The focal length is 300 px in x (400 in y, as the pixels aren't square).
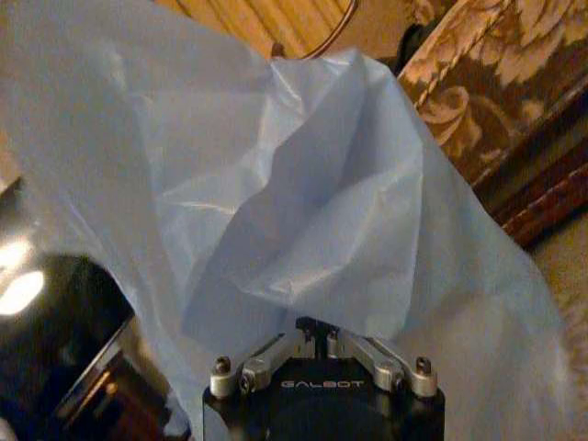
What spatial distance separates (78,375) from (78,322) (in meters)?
0.233

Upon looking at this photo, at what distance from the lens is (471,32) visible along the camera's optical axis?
0.545 metres

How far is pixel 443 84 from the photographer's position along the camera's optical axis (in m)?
0.570

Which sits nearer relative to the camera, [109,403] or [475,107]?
[475,107]

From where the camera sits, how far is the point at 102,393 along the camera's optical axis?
1.749m

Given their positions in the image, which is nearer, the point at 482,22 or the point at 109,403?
the point at 482,22

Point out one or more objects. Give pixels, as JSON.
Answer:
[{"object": "bag", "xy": [304, 211]}]

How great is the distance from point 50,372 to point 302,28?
7.281 feet

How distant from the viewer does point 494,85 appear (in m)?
0.537

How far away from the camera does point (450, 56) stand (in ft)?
1.855

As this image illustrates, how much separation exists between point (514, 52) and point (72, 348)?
229.7cm

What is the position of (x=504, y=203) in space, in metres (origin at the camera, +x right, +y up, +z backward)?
(0.471, 0.035, -0.677)

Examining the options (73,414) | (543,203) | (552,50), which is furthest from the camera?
(73,414)

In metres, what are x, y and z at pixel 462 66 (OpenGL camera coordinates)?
(0.305, 0.219, -0.552)

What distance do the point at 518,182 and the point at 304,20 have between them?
5.574 feet

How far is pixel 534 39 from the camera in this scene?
50.4cm

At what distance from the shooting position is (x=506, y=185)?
0.662 meters

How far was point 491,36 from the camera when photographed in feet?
1.726
